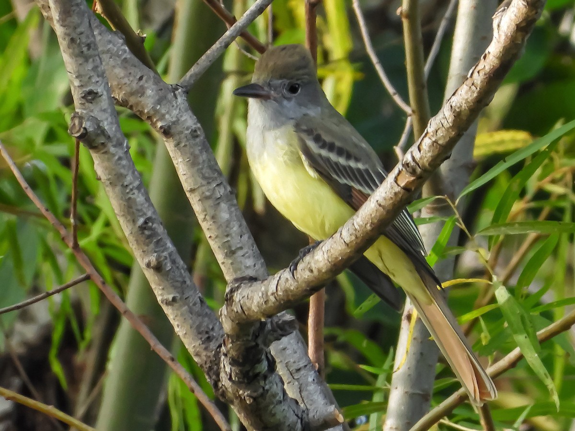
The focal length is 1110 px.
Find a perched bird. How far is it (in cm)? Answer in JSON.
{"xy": [337, 188], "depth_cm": 49.4}
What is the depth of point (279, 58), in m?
0.520
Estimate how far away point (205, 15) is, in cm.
50.0
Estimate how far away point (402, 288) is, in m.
0.511
